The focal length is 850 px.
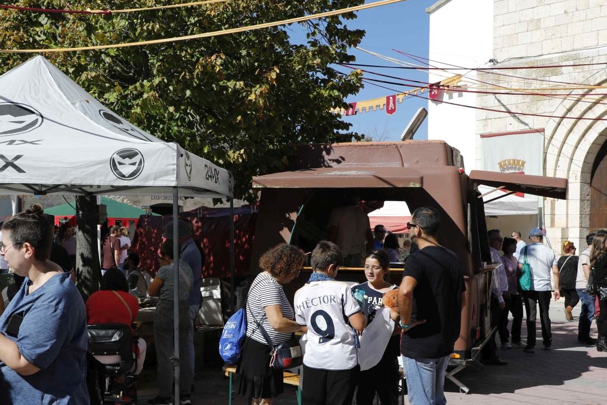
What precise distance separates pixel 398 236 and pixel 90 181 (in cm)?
1467

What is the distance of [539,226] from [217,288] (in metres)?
14.3

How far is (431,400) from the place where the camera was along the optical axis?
5959 mm

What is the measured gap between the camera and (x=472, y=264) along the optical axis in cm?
1005

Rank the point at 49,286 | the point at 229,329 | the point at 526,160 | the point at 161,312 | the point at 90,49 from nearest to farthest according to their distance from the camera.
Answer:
the point at 49,286, the point at 229,329, the point at 161,312, the point at 90,49, the point at 526,160

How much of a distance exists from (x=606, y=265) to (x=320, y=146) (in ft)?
16.1

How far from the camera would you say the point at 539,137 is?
2315cm

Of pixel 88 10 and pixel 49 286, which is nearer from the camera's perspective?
pixel 49 286

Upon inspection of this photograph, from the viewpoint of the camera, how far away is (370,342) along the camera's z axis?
6.14 metres

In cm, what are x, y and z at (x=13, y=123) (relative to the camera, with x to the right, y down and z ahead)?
(-260, -71, 757)

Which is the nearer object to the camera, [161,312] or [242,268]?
[161,312]

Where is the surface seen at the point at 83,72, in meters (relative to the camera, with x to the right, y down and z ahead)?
(-3.02, -1.77, 11.65)

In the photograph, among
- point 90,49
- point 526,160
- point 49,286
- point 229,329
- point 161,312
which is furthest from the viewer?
point 526,160

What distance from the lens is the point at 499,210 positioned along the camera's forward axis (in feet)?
69.2

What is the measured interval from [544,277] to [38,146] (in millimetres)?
8736

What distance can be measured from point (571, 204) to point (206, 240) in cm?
1329

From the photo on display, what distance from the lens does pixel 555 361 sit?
12.3 m

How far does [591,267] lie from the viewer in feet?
43.3

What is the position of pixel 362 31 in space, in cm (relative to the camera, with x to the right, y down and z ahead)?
(87, -252, 1281)

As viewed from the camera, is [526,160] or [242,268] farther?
[526,160]

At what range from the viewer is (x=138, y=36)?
36.9 feet

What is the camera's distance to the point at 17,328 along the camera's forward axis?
12.1 feet

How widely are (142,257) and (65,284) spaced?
1062 cm
